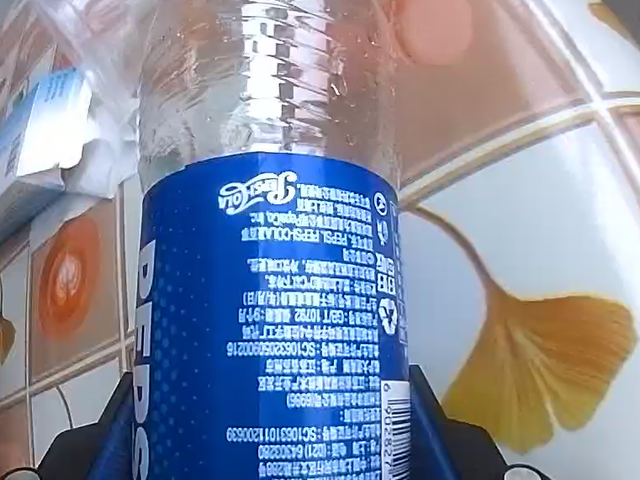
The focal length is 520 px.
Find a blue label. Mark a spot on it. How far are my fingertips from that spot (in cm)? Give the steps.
Where the fingertips would meet: pixel (274, 397), depth ≈ 12.9 cm
Blue label: pixel (271, 366), depth ≈ 8.2 cm
Forward = object depth - fingertip depth = 8.2 - 12.9 = -4.7 cm
Right of the fingertips ≈ -0.1 cm
Down from the fingertips ≈ -1.9 cm
Total distance = sqrt(forward^2 + right^2 + down^2) = sqrt((-4.7)^2 + (-0.1)^2 + (-1.9)^2) = 5.1 cm
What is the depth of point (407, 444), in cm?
9.0
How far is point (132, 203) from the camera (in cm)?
23.0
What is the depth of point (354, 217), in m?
0.093
